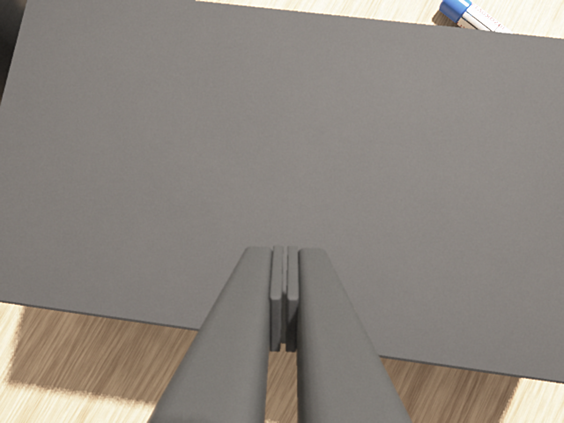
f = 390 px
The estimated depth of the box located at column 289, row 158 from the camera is 4 inches.
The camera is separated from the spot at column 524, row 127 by 4 inches.
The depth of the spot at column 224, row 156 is 5 inches.
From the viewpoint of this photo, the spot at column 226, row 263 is 4 inches away.
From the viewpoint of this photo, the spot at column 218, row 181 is 4 inches away.
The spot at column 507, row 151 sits 4 inches from the camera.
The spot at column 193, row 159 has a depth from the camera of 5 inches.
